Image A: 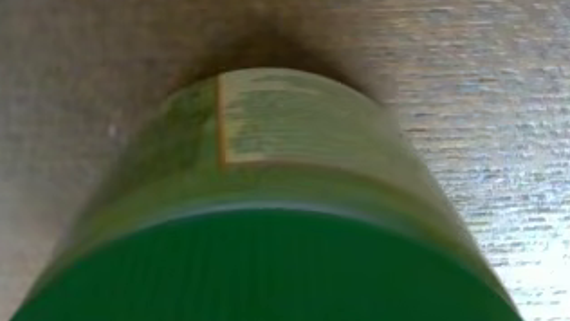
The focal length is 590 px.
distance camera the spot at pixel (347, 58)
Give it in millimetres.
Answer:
Approx. 115 mm.
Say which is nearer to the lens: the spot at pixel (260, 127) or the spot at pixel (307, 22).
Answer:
The spot at pixel (260, 127).
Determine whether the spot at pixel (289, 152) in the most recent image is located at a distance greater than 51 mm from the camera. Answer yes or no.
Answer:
Yes.
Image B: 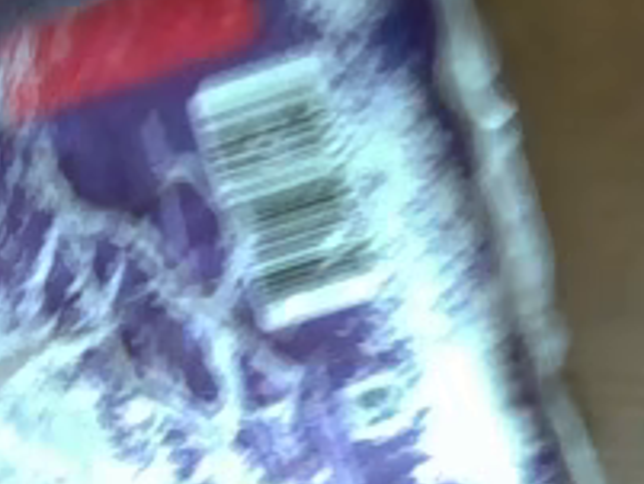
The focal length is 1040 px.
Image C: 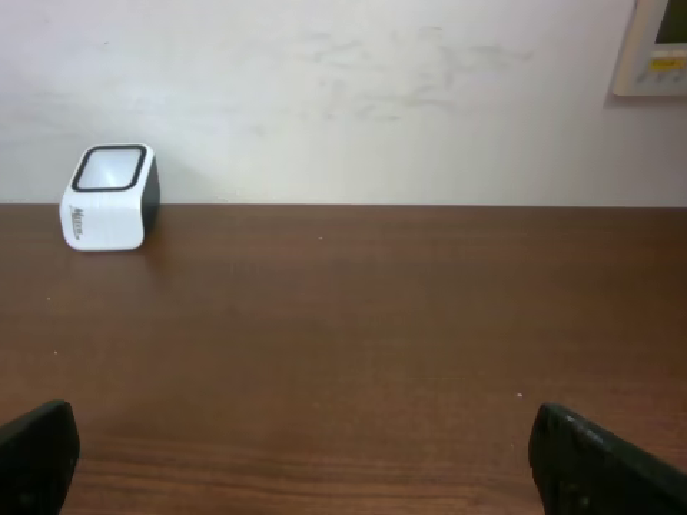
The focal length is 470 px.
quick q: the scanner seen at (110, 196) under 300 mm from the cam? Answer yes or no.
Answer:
No.
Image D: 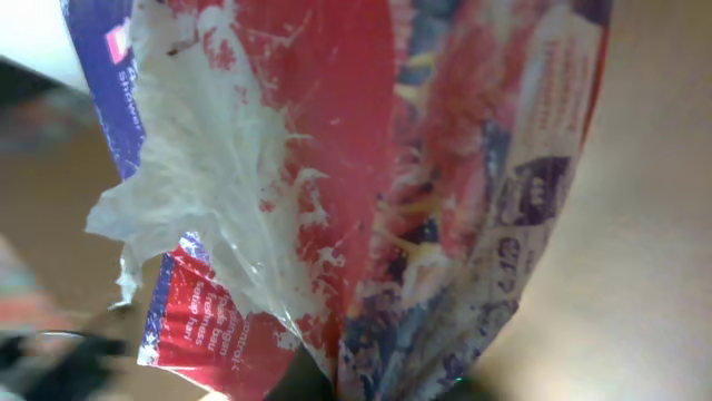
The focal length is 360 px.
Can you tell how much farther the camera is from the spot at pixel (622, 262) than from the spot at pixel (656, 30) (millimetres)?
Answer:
Approx. 73 mm.
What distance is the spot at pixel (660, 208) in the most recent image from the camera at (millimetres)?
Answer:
Approx. 162 mm.
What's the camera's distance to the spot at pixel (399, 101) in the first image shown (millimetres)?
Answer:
Approx. 119 mm.
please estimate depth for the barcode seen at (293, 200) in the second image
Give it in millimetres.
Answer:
Approx. 135 mm.
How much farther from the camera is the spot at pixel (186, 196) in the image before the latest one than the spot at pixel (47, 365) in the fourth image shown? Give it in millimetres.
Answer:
256 mm.
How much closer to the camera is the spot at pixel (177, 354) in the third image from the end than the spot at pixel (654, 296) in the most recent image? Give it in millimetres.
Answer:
48 mm.
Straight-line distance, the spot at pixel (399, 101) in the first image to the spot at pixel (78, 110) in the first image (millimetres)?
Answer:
Approx. 65 mm.
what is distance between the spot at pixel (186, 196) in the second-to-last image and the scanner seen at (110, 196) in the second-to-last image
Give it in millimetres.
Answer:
Approx. 149 mm.
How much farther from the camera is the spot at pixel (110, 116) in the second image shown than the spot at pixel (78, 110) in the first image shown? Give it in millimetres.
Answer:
20 mm.
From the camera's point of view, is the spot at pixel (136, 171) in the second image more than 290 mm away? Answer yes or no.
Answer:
No.
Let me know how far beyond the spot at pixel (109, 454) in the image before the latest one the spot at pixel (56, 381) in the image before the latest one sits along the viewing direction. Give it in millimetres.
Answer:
Approx. 50 mm.
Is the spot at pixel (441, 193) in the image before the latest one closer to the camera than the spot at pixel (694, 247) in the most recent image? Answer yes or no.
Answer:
No.
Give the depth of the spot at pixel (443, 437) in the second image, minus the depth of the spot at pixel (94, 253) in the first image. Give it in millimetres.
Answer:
77 mm.
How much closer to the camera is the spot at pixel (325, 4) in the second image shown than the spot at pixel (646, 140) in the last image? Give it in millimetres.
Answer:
20 mm.
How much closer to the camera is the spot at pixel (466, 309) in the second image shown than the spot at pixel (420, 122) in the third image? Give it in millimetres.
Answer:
445 mm.
